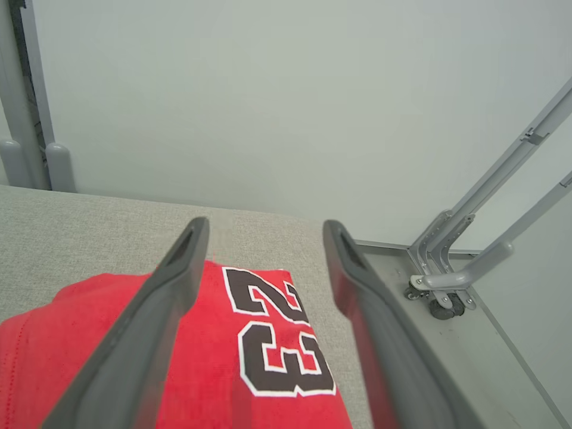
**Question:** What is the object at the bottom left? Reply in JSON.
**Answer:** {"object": "red garment with black and white numbers"}

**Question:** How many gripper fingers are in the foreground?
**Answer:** There are two gripper fingers in the foreground.

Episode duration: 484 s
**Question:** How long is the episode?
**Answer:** The episode lasts 484 seconds.

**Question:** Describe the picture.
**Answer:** Two grey gripper fingers hover over a red garment with the digits 2 and 3 on it, lying on a light grey surface, with pale panels and a wheeled metal stand behind.

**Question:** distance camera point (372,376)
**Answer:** 6.7 cm

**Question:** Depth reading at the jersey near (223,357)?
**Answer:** 17.3 cm

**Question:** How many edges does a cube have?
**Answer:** A cube has 12 edges.

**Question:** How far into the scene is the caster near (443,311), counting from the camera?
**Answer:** 76.7 cm

